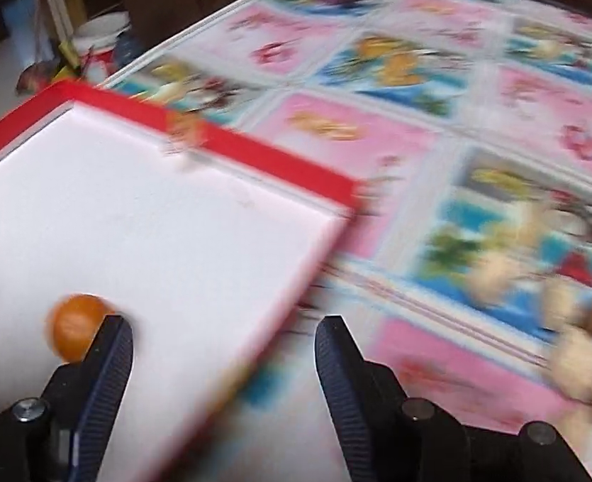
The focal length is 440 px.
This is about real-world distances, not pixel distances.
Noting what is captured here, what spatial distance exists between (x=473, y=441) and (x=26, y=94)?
2.51 metres

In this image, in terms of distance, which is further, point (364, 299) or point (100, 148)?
point (100, 148)

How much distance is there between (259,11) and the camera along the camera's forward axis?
0.46m

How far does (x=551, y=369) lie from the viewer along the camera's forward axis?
16.7 centimetres

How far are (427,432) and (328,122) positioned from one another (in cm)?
26.3

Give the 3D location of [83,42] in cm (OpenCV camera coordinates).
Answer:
(-91.9, -87.8, 162.3)

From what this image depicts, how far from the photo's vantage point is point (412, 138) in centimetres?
29.3

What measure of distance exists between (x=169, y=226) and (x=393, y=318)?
0.13m

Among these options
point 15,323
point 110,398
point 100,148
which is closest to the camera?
point 110,398

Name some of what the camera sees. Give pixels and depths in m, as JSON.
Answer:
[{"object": "colourful cartoon cloth", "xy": [548, 130], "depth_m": 0.296}]

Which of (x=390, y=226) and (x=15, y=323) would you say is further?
(x=390, y=226)

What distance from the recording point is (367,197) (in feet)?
0.84

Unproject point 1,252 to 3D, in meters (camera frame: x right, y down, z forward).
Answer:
(-0.176, 0.010, 0.221)

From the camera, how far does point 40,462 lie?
0.06m

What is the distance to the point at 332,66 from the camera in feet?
1.20

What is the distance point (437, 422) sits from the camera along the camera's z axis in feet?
0.26

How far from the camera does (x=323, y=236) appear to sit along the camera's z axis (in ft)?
0.77

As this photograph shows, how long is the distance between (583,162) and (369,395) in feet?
0.94
